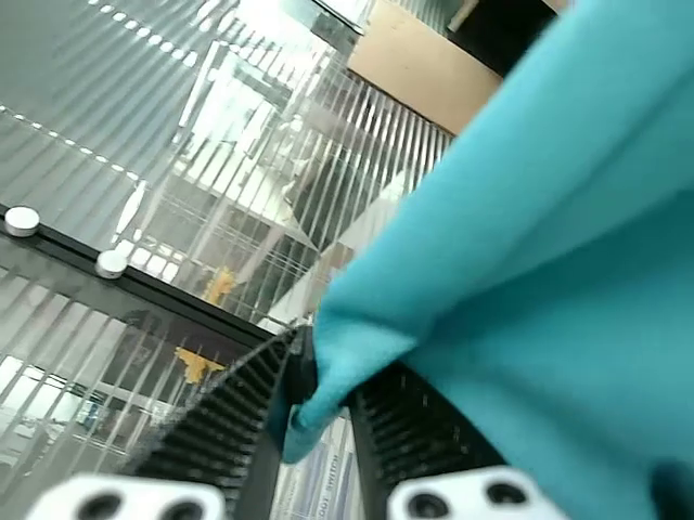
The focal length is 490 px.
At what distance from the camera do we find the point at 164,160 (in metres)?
0.95

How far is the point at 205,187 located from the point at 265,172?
0.507ft

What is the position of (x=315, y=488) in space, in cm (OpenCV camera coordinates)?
(-4.7, 34.0, 73.5)

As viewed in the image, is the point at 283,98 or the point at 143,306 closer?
the point at 143,306

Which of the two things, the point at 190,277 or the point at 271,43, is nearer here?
the point at 190,277

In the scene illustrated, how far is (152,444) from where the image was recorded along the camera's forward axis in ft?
0.28

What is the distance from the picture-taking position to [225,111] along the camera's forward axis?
1091 millimetres

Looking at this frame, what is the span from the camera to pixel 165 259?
870 millimetres

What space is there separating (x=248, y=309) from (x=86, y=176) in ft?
1.19

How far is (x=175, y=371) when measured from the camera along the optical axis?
0.75 m

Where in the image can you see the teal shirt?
(542, 272)

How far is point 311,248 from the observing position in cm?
106.3

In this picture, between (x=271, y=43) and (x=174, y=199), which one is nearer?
(x=174, y=199)

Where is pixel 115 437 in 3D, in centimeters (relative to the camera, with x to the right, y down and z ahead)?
(-31.6, 24.2, 67.4)

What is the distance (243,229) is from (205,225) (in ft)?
0.26

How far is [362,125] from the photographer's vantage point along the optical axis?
134.6 cm

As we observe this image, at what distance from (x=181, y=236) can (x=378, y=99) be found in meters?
0.79

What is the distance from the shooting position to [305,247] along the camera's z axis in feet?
3.46
